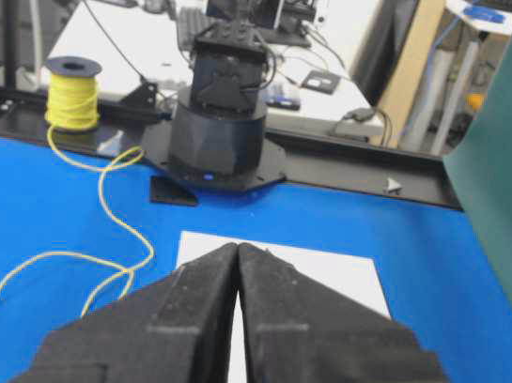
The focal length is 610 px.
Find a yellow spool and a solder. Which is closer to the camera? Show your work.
Yellow spool: pixel (73, 94), depth ≈ 82.6 cm
Solder: pixel (119, 222), depth ≈ 67.0 cm
Comparison: 67.0 < 82.6
Closer to the camera: solder
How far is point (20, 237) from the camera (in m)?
0.618
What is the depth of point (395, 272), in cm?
67.7
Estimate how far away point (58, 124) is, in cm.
84.7
